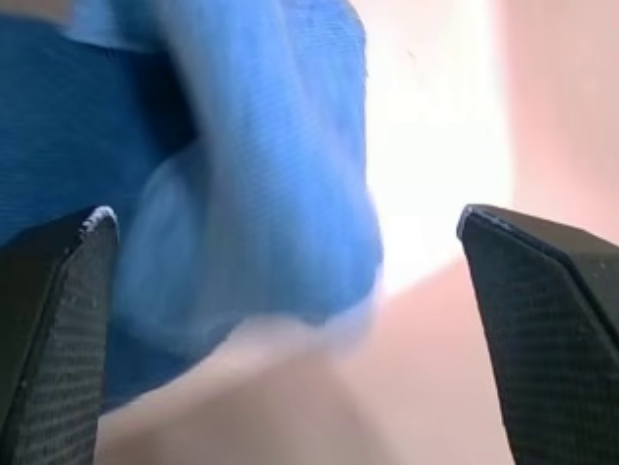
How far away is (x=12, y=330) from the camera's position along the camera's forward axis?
0.068 meters

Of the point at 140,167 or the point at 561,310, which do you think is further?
the point at 140,167

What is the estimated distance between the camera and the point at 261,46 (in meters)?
0.095

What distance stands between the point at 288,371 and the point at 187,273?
0.109 metres

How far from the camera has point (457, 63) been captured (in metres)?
0.253

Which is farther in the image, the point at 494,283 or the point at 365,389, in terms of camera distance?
the point at 365,389

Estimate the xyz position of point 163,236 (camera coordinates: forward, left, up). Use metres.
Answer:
(0.125, 0.024, -0.001)

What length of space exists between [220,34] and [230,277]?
3.5cm

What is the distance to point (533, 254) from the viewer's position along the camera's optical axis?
0.281ft

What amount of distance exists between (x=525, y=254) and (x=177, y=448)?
0.451 feet

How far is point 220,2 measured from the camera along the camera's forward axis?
3.66 inches

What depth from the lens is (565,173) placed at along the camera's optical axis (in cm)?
26.3

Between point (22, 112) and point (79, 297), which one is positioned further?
point (22, 112)

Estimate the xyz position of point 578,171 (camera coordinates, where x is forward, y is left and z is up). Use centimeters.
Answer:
(26.0, -8.7, 2.0)

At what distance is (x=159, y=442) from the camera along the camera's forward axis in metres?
0.203

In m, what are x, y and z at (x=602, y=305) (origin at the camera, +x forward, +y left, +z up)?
(0.075, -0.027, -0.007)

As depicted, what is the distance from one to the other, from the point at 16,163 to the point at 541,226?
85 millimetres

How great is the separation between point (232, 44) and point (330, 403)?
14.0 cm

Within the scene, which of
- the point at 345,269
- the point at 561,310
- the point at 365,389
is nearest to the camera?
the point at 561,310

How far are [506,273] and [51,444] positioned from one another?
0.054m

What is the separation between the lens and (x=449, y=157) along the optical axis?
0.261 meters

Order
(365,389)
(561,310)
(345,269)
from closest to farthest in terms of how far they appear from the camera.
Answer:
(561,310), (345,269), (365,389)

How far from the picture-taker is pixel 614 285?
0.255ft
